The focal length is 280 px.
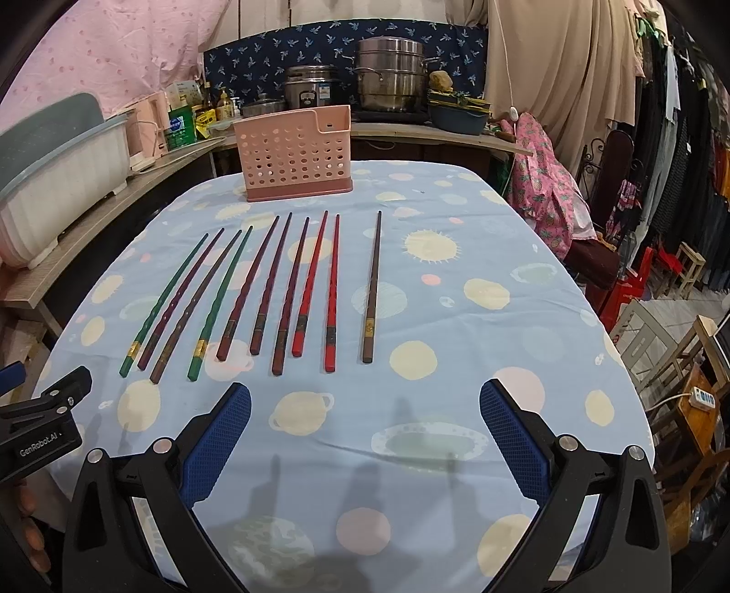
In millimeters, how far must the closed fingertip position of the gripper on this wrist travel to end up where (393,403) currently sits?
62

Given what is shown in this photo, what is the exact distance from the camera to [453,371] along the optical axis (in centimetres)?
19.8

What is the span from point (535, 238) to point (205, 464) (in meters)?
0.422

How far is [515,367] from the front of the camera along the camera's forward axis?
19.6 centimetres

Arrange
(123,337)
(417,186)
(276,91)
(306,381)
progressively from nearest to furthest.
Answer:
(306,381) < (123,337) < (417,186) < (276,91)

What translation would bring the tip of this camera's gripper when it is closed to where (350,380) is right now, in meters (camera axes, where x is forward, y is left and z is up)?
(0.066, 0.013, -0.016)

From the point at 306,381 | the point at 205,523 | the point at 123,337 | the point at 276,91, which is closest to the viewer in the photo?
the point at 205,523

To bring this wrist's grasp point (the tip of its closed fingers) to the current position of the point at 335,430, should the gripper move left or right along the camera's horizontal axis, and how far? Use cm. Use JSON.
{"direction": "left", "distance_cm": 2.1}

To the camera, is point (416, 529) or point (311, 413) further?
point (311, 413)

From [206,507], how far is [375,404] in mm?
135

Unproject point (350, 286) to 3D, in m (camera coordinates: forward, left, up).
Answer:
(0.268, 0.016, 0.019)

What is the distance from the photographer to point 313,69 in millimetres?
819

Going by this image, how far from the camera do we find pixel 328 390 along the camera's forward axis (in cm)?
18.9

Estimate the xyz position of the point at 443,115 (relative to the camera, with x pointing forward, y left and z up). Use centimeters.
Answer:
(80.1, -26.9, 67.2)

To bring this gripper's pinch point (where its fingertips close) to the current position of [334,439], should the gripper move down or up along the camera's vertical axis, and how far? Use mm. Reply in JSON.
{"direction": "down", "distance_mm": 47}

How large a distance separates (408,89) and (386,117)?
0.480 feet

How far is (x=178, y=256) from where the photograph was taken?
1.048 ft

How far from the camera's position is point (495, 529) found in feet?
0.373

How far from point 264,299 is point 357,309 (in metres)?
0.088

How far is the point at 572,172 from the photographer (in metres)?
1.027

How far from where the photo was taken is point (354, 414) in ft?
0.577

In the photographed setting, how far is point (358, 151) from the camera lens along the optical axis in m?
0.875

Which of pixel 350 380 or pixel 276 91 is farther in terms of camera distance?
pixel 276 91

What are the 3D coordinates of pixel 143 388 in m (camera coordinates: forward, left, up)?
(0.180, 0.192, -0.070)

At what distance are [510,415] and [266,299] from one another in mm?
224

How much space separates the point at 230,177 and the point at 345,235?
43.3 cm
